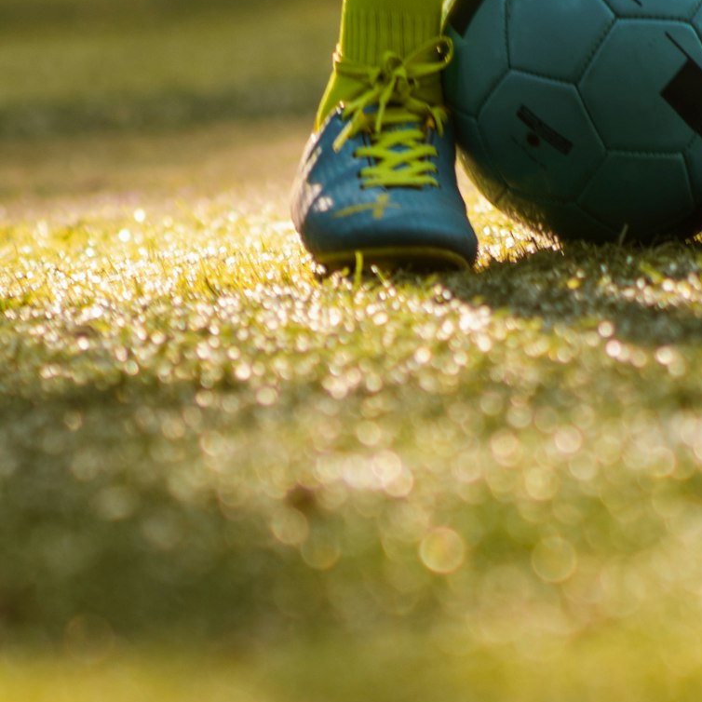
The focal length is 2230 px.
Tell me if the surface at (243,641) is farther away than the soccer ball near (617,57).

No

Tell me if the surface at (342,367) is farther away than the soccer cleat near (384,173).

No

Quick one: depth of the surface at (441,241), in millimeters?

Somewhere near 1279 mm.

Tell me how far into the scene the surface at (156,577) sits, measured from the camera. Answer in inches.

38 in.

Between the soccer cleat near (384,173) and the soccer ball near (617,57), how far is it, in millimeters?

About 152 mm apart.

